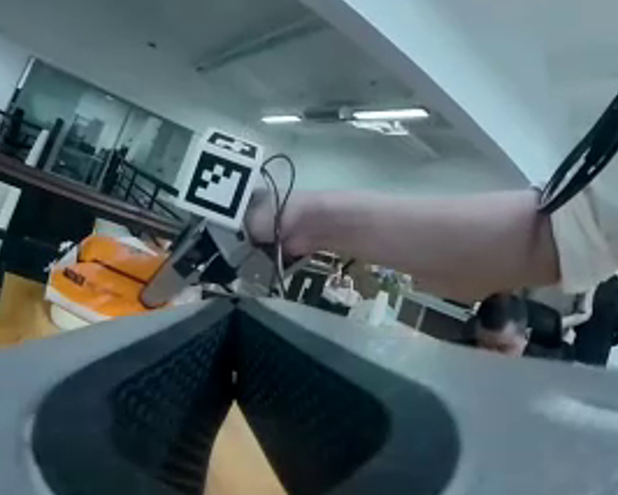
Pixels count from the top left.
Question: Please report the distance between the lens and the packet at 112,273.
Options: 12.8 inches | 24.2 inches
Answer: 12.8 inches

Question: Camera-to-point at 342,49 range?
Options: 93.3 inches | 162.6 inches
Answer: 162.6 inches

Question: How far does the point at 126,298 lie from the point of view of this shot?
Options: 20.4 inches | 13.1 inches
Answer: 13.1 inches

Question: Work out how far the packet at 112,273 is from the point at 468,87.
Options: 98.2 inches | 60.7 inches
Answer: 98.2 inches

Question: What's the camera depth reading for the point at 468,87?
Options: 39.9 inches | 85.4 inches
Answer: 85.4 inches

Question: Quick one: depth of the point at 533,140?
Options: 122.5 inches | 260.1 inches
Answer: 122.5 inches

